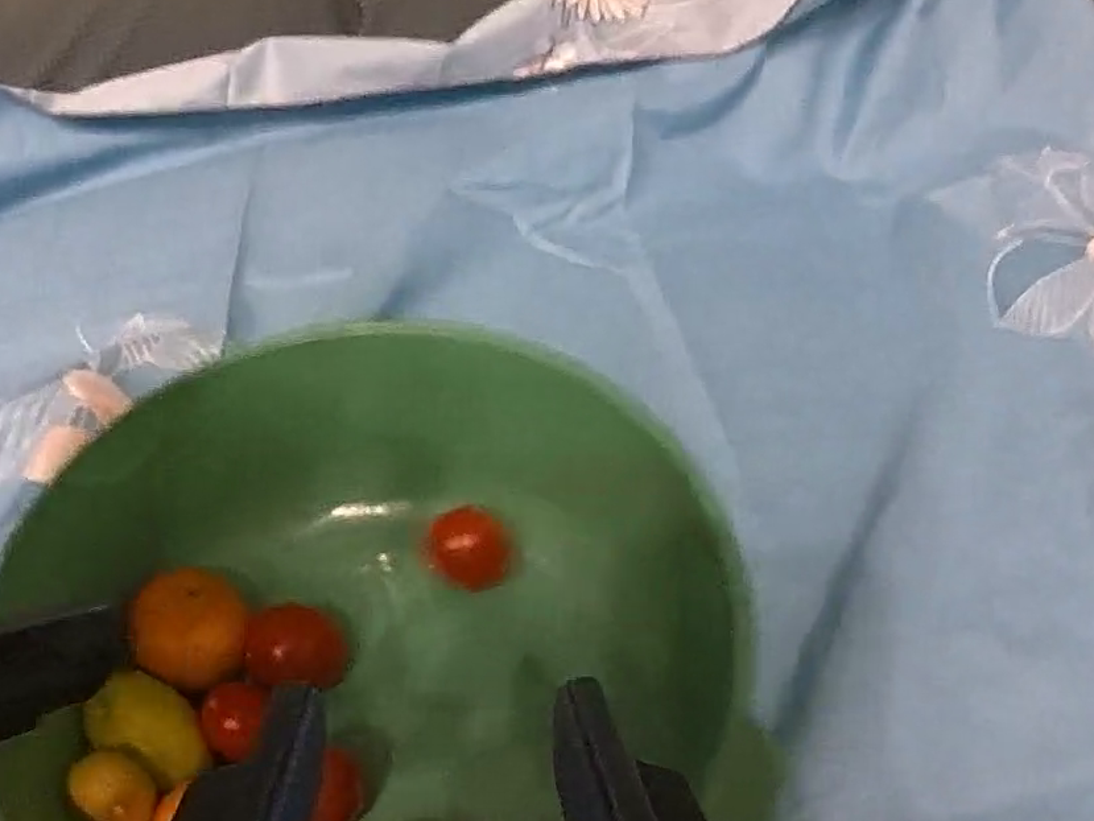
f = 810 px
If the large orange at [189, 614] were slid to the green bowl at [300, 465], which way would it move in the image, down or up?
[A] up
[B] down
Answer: [A] up
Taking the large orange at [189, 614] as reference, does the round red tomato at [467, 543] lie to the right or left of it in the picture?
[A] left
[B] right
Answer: [B] right
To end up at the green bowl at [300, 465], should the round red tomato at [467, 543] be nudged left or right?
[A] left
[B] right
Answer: [A] left
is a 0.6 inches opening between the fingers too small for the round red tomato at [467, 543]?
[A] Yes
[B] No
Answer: [A] Yes
